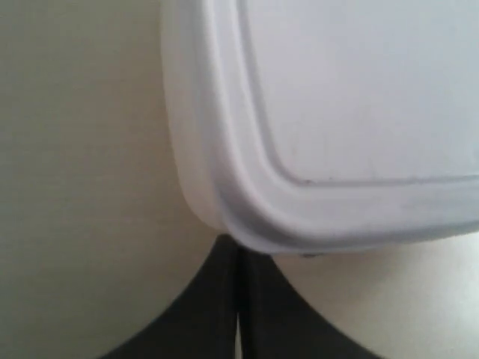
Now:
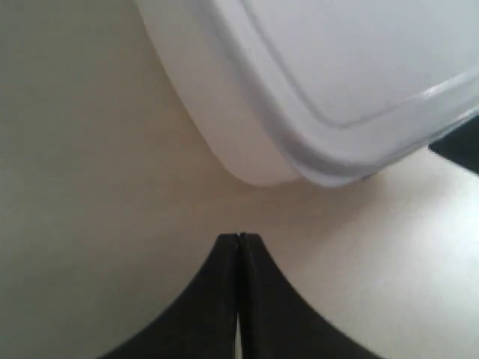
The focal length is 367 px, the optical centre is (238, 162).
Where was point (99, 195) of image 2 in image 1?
[134, 20]
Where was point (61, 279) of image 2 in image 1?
[95, 79]
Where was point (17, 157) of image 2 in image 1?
out of view
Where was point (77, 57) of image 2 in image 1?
out of view
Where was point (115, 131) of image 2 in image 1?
out of view
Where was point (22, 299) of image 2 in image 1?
[59, 86]
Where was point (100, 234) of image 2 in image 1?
[132, 53]
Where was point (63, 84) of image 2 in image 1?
out of view
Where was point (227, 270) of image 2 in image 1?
on the gripper
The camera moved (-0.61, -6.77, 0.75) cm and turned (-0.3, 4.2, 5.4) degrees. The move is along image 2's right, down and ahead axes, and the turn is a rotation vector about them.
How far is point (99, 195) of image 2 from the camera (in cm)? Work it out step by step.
In image 1: (134, 20)
Lens distortion: small
Without the rotation = (134, 20) rotated by (0.3, -4.2, -5.4) degrees = (91, 26)
Parallax in y = 26 − 195 = -169 px
Pixels from centre = 26 − 162 = -136 px
Depth = (focal length × move down − pixels from centre × move ahead) / parallax = (367 × (-6.77) − (-136) × 0.75) / (-169) = (-2484.59 − (-102)) / (-169) = -2382.59 / (-169) = 14.1 cm
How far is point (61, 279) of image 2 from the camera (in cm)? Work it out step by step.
In image 1: (95, 79)
Lens distortion: small
Without the rotation = (95, 79) rotated by (0.3, -4.2, -5.4) degrees = (55, 90)
Parallax in y = 90 − 279 = -189 px
Pixels from centre = 90 − 162 = -72 px
Depth = (focal length × move down − pixels from centre × move ahead) / parallax = (367 × (-6.77) − (-72) × 0.75) / (-189) = (-2484.59 − (-54)) / (-189) = -2430.59 / (-189) = 12.9 cm
